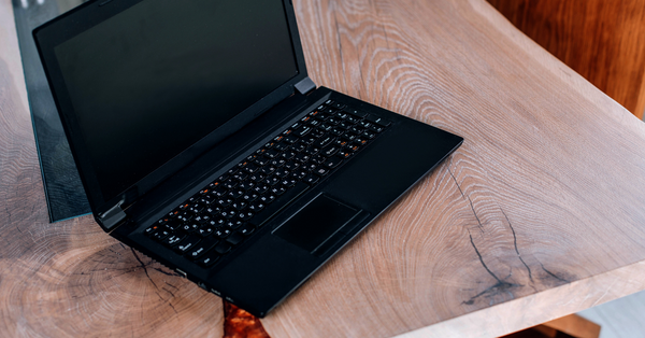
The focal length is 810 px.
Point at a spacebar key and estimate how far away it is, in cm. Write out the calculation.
Pixel: (278, 203)
Edges: (253, 224), (306, 184)
Size in pixels = √((306 - 253)² + (224 - 184)²) = 66 px
Real size ≈ 8.1 cm
Distance = focal length × real size / size in pixels = 810 × 8.1 / 66 = 99.4 cm
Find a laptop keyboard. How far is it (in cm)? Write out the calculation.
Pixel: (264, 182)
Edges: (170, 249), (376, 115)
Size in pixels = √((376 - 170)² + (249 - 115)²) = 246 px
Real size ≈ 30.8 cm
Distance = focal length × real size / size in pixels = 810 × 30.8 / 246 = 101.4 cm
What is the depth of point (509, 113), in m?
1.139
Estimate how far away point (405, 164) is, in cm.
103.8
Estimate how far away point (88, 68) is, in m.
0.917
